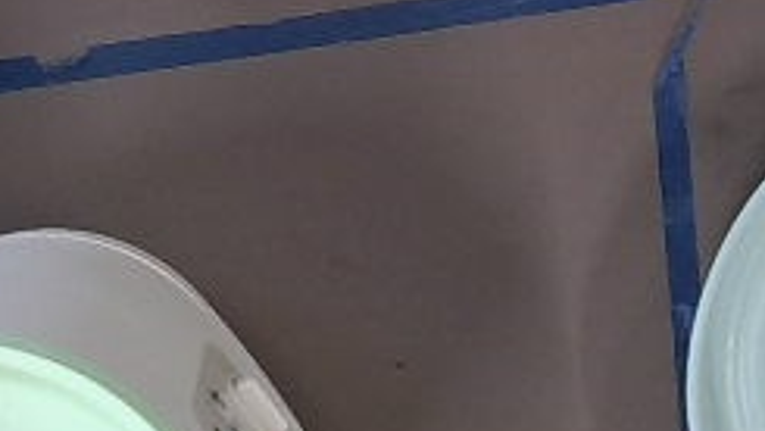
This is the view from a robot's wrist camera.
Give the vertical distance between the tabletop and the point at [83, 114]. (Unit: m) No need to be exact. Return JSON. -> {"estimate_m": 0.00}
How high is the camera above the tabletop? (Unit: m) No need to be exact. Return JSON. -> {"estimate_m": 0.44}
